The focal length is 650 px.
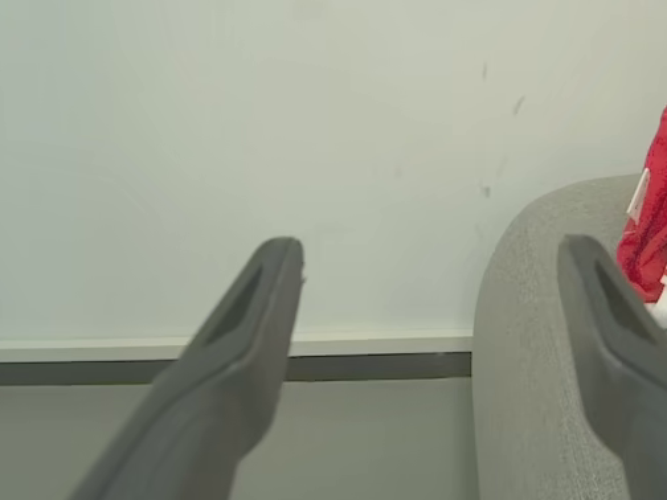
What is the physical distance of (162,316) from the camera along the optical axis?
30.74 inches

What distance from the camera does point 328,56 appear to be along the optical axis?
59.7 centimetres

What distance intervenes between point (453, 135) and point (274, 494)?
0.408 metres

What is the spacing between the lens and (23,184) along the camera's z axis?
0.721 metres

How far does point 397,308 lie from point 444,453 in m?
0.165

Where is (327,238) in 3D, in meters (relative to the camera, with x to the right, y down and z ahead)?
(-0.005, -0.012, 0.693)

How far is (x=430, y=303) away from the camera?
71.3cm

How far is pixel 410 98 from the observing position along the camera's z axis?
60.3 centimetres

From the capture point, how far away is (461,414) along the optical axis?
2.361 feet

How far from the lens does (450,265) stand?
2.246 feet

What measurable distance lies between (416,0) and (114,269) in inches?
17.27

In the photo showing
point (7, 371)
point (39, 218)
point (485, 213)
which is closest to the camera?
point (485, 213)

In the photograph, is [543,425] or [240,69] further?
[240,69]

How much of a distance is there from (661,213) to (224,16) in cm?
43.2

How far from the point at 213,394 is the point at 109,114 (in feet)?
2.065

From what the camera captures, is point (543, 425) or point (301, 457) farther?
point (301, 457)

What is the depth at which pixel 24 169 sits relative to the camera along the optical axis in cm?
71.3

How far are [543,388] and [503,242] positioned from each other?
0.187m

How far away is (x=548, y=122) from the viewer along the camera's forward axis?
58.8 centimetres

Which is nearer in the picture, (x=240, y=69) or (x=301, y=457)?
(x=240, y=69)

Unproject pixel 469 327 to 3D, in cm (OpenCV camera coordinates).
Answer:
(15.3, 8.9, 71.9)

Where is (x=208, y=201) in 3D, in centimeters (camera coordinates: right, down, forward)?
(-12.6, -5.0, 69.4)

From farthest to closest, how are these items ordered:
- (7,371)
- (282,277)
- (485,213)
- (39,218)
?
1. (7,371)
2. (39,218)
3. (485,213)
4. (282,277)
